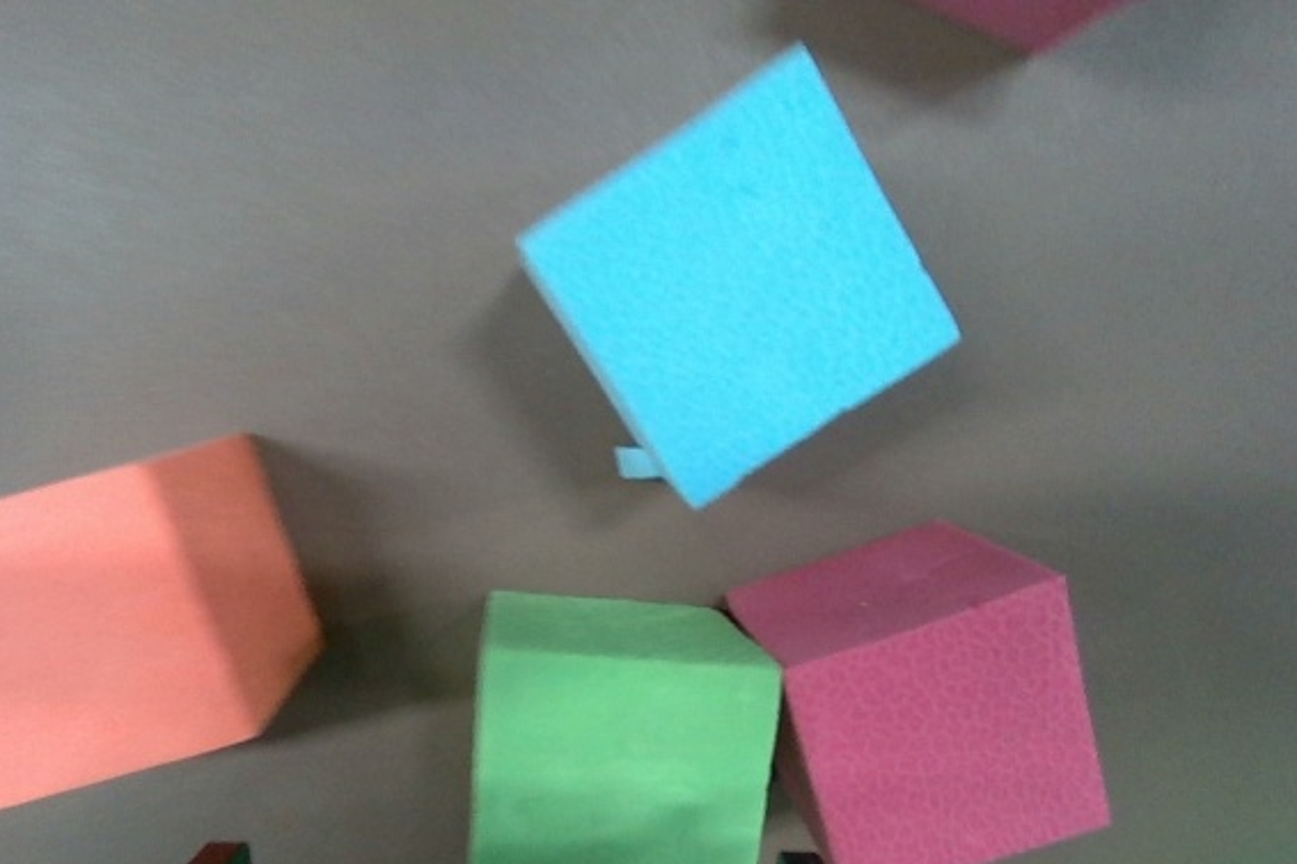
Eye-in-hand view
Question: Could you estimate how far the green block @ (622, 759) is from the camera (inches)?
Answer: The camera is 7.0 in from the green block @ (622, 759).

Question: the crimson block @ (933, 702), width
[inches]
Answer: Roughly 2.3 in.

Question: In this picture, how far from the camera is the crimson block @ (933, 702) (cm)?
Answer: The camera is 17.9 cm from the crimson block @ (933, 702).

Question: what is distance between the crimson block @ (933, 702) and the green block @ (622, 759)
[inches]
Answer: Estimated: 2.5 in.

